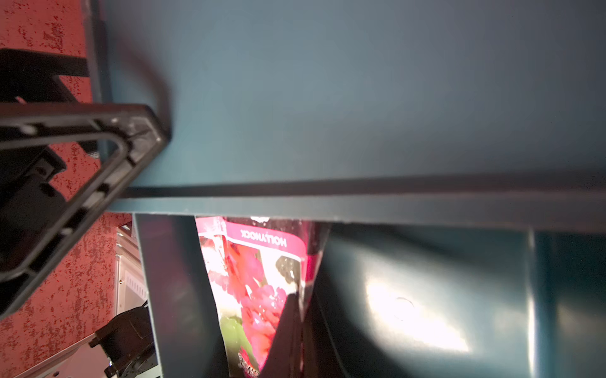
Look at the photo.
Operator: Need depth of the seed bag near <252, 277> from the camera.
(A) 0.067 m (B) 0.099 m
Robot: (B)
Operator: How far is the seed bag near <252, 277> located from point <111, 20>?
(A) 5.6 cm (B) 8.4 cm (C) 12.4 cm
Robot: (C)
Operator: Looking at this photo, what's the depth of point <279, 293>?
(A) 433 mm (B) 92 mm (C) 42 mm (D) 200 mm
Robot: (B)
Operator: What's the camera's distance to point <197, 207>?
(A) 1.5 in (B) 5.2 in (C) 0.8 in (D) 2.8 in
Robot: (D)
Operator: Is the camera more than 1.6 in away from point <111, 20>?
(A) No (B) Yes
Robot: (B)
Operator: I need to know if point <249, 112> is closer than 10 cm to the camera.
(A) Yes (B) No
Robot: (A)
